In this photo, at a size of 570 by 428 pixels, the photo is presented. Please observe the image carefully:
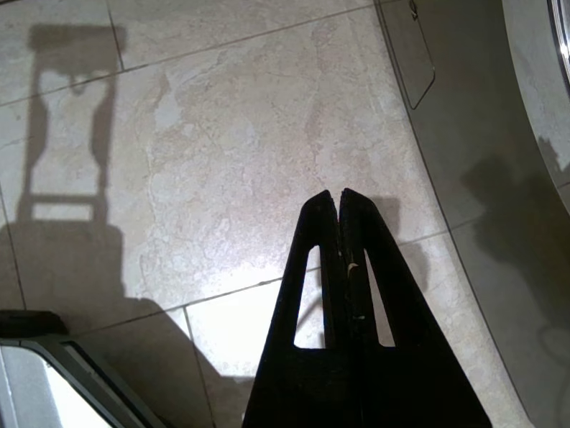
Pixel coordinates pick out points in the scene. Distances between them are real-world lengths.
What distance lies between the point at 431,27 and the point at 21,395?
47.6cm

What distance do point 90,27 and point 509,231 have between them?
0.584m

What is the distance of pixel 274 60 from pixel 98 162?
0.268 meters

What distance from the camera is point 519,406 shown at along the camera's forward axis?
0.565 metres

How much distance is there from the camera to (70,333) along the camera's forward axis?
23.42 inches

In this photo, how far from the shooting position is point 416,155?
0.609 m

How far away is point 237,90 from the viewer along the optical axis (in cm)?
62.6

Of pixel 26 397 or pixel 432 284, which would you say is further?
pixel 432 284

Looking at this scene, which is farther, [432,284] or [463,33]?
[432,284]

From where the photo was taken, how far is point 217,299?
0.595 m

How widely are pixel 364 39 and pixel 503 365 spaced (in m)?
0.458

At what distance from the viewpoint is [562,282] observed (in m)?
0.350

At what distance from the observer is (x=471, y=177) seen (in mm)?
461

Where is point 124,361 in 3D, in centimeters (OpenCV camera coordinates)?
(-20.1, 18.5, 59.0)

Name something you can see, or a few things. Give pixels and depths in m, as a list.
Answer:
- washing machine (484, 213): 0.455 m

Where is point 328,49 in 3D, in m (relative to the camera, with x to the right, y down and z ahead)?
(0.059, -0.221, 0.628)

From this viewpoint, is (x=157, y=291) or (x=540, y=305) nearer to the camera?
(x=540, y=305)

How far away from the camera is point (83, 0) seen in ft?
2.121
